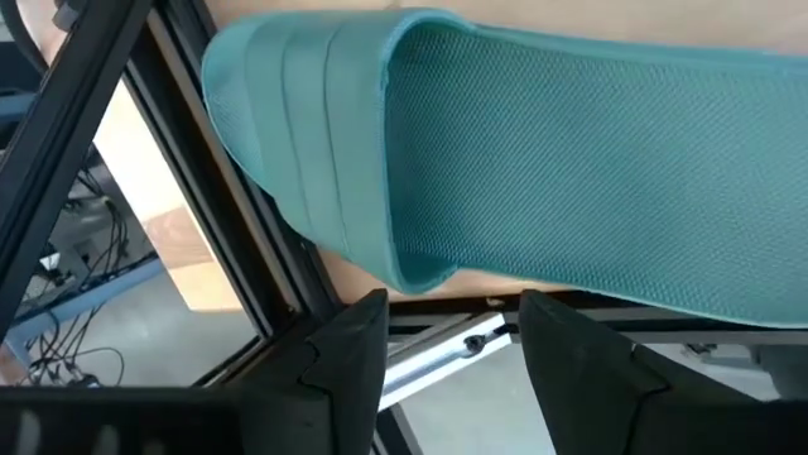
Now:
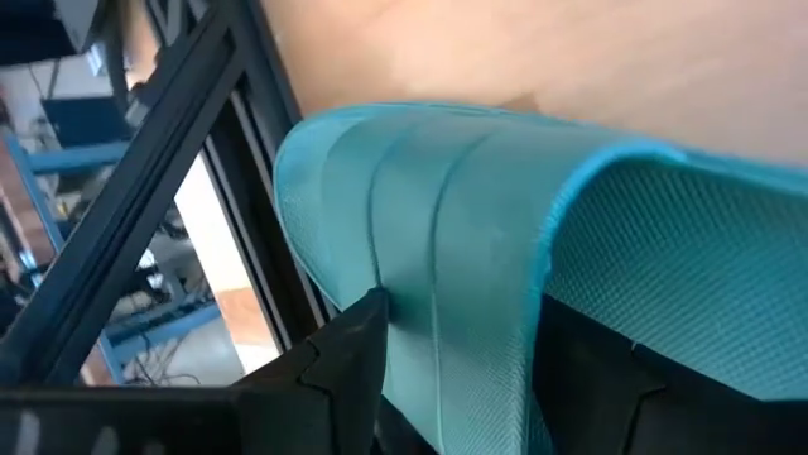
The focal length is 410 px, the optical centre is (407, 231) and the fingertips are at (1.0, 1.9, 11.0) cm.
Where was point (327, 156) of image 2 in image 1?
[247, 50]
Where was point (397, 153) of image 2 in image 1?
[299, 37]
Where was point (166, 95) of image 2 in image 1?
[86, 14]
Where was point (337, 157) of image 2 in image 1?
[255, 49]
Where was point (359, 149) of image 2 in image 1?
[271, 40]
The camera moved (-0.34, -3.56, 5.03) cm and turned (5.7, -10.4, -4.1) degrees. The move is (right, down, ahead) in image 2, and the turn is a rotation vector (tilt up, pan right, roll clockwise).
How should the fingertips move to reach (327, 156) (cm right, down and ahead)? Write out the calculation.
Match in image 1: (247, 50)
Lens distortion: small
Corrected for the turn = (247, 50) rotated by (-5.7, 10.4, 4.1) degrees = (343, 97)
Parallax in y = 97 - 156 = -59 px
Pixels from centre = 97 - 231 = -134 px
Depth = (focal length × move down - pixels from centre × move ahead) / parallax = (410 × (-3.56) - (-134) × 5.03) / (-59) = (-1459.6 - (-674.02)) / (-59) = -785.58 / (-59) = 13.3 cm
Right of the camera = (x - centre x) × depth / focal length = (327 - 407) × 13.3 / 410 = -2.6 cm
Down from the camera = (y - centre y) × depth / focal length = (156 - 231) × 13.3 / 410 = -2.4 cm
From the fingertips = (right, down, depth) - fingertips = (-2.6, -2.4, 13.3) - (1.0, 1.9, 11.0) = (-3.6, -4.3, 2.3) cm
Is that point where the fingertips would close? no
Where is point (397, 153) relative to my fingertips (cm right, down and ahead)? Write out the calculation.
Match in image 1: (299, 37)
Lens distortion: small
Corrected for the turn = (299, 37) rotated by (-5.7, 10.4, 4.1) degrees = (390, 85)
Parallax in y = 85 - 153 = -68 px
Pixels from centre = 85 - 231 = -146 px
Depth = (focal length × move down - pixels from centre × move ahead) / parallax = (410 × (-3.56) - (-146) × 5.03) / (-68) = (-1459.6 - (-734.38)) / (-68) = -725.22 / (-68) = 10.7 cm
Right of the camera = (x - centre x) × depth / focal length = (397 - 407) × 10.7 / 410 = -0.3 cm
Down from the camera = (y - centre y) × depth / focal length = (153 - 231) × 10.7 / 410 = -2.0 cm
From the fingertips = (right, down, depth) - fingertips = (-0.3, -2.0, 10.7) - (1.0, 1.9, 11.0) = (-1.3, -3.9, -0.3) cm
Is that point where the fingertips would close? no
